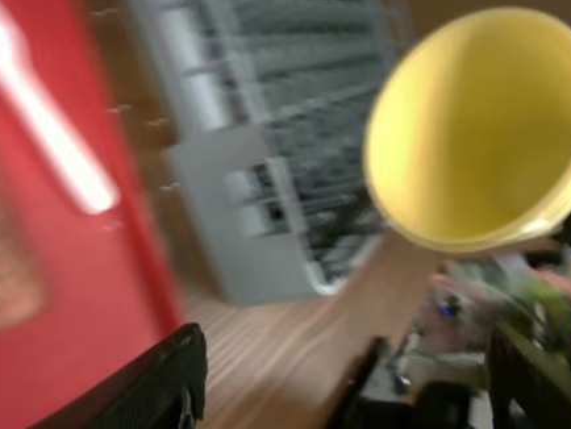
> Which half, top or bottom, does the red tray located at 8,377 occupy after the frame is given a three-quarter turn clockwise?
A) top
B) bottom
B
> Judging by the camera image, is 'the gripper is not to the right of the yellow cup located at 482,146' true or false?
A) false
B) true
B
